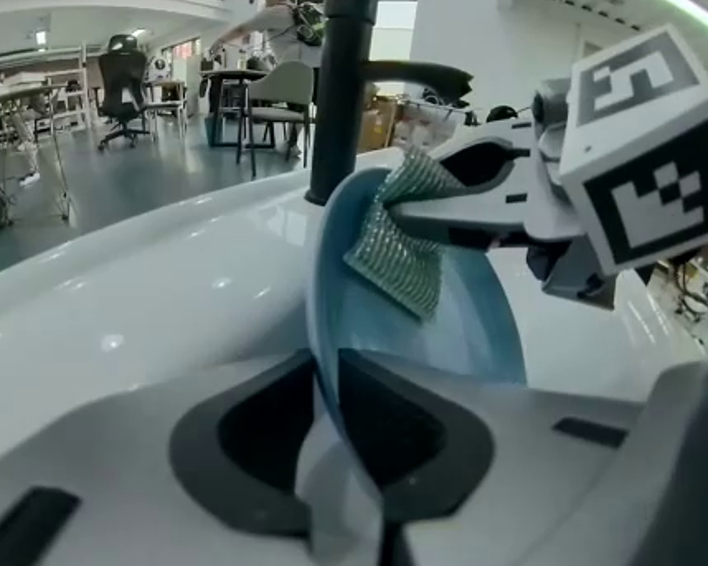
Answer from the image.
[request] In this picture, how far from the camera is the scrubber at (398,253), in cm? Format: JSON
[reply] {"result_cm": 17.3}
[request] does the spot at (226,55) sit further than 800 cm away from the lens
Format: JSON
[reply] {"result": false}
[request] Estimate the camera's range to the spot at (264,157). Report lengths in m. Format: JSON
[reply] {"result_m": 1.906}
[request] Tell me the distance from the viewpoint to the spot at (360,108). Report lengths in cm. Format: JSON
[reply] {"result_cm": 16.1}
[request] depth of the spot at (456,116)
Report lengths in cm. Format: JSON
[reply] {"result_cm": 266.6}
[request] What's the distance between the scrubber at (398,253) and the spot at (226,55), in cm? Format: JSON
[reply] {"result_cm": 644.9}
